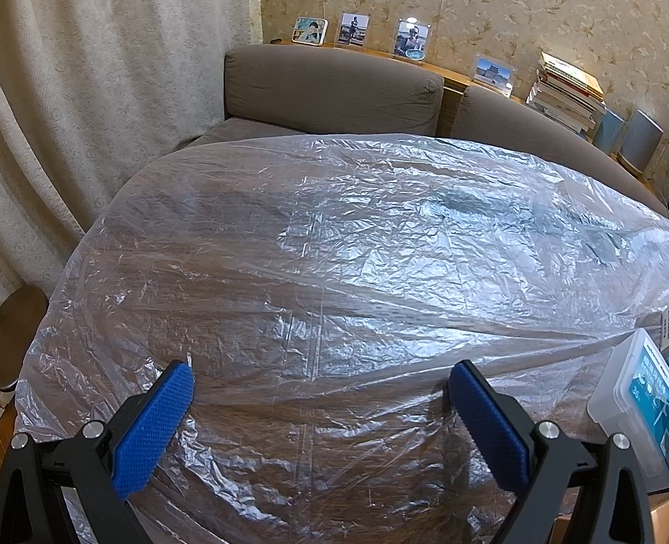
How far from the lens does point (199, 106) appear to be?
1.059 m

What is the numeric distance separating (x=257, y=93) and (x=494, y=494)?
133.4cm

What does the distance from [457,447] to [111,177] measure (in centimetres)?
119.4

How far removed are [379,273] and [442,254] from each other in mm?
35

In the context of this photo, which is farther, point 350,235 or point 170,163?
point 170,163

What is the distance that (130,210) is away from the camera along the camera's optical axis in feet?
0.511

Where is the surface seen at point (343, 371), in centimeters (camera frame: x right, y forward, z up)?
(0.4, 10.7, -3.6)

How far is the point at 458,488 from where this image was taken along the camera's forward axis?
8.1 cm

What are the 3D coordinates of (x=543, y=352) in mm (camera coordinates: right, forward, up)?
(95, 113, -35)

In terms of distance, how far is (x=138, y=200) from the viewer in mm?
161

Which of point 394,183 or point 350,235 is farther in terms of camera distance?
point 394,183

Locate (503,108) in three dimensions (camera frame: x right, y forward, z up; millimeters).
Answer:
(503, 716, 483)

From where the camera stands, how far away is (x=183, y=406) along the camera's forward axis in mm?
90

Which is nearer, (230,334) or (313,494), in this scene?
(313,494)

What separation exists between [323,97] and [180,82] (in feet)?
1.822

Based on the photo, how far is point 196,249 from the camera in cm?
13.8

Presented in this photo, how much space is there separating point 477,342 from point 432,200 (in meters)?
0.086

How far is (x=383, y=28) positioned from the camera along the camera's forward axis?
90.2 cm

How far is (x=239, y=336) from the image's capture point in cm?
11.3

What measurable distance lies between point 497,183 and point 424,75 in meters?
0.851

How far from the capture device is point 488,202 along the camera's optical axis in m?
0.171

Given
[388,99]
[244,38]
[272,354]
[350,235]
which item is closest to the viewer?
[272,354]

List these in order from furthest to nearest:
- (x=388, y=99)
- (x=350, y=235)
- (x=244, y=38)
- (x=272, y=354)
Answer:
(x=244, y=38) > (x=388, y=99) > (x=350, y=235) > (x=272, y=354)
